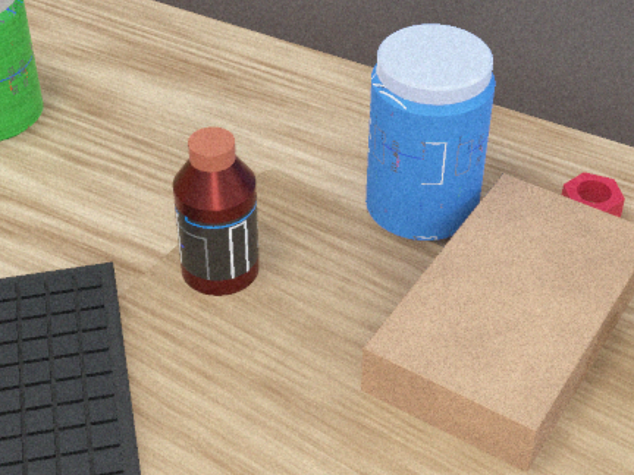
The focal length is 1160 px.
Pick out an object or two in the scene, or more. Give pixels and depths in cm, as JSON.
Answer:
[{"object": "bottle", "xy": [216, 216], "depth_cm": 74.4}, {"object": "keyboard", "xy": [25, 417], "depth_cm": 70.3}, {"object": "box", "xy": [508, 318], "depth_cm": 72.5}]

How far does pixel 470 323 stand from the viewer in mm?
722

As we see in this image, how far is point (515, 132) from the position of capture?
0.929 m

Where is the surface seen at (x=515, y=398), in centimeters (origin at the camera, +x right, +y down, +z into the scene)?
(11.5, 9.3, 68.0)

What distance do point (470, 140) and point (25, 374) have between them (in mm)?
325

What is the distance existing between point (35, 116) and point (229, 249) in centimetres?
25.4

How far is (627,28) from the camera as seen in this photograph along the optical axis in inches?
42.34

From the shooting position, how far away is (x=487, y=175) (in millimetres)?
891

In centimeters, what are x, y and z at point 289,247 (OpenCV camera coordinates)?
(-1.9, 0.7, 83.0)

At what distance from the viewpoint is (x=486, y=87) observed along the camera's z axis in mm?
767

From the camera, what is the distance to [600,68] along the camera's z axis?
3.660 feet

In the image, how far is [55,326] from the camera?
75.3 cm

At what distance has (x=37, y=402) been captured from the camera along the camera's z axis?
0.708 m

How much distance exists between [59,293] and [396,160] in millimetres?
244
